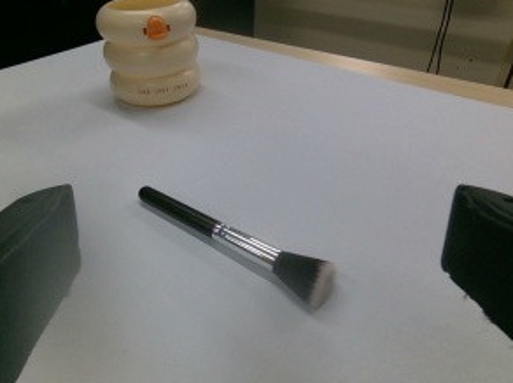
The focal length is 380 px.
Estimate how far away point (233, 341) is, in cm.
18.4
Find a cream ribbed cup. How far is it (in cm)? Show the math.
Pixel: (149, 49)
Edges: (103, 55), (199, 45)
Apparent size = sqrt((199 - 103)^2 + (55 - 45)^2) = 97 px
Physical size: about 10.0 cm
Distance = focal length * physical size / apparent size = 380 * 10.0 / 97 = 39.2 cm
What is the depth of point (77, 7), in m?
0.934
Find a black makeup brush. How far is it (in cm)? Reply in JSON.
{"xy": [240, 245], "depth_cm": 22.4}
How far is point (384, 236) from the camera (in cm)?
23.5
